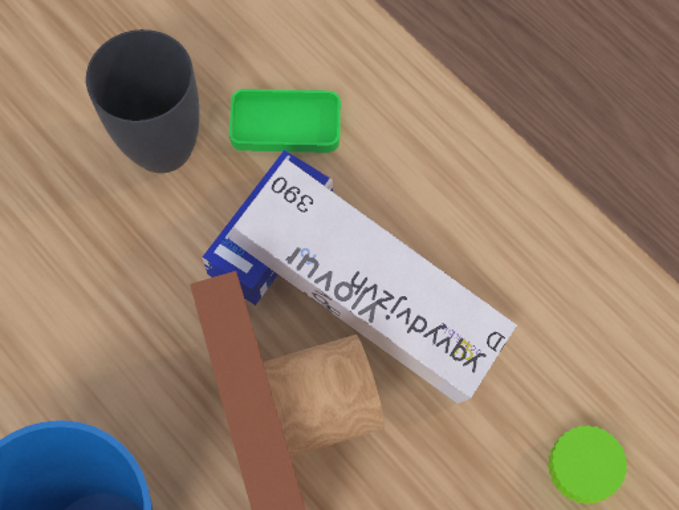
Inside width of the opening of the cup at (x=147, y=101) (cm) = 6 cm
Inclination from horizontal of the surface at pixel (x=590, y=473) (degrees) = 0 degrees
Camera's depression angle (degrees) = 69 degrees
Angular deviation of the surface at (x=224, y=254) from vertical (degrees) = 90 degrees
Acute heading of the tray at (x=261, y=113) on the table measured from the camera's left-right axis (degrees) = 1 degree
